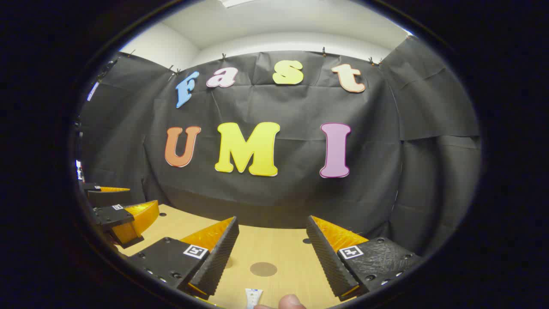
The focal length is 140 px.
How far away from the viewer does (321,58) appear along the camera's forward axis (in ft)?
2.42

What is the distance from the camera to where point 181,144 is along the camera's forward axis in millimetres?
715

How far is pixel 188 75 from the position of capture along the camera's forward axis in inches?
31.41

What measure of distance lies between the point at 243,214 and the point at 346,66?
1332mm

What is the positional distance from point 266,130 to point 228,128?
21.8cm

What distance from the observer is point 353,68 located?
27.36 inches

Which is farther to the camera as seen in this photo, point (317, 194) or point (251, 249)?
point (317, 194)

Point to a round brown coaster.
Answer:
(263, 269)

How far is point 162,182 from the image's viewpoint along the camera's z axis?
68.0 centimetres

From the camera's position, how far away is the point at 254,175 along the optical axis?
2.240 feet

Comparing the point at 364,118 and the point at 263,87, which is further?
the point at 263,87

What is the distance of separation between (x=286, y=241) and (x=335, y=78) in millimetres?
1125

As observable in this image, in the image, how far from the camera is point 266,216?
67.4 cm

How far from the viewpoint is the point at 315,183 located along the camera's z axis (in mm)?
644

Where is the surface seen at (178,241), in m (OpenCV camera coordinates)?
(-0.071, 0.069, 0.064)

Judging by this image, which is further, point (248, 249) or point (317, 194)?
point (317, 194)

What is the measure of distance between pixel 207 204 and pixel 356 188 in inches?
32.27

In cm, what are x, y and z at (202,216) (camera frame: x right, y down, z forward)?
(-43.7, 39.1, 67.8)

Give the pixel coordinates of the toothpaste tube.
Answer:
(253, 297)
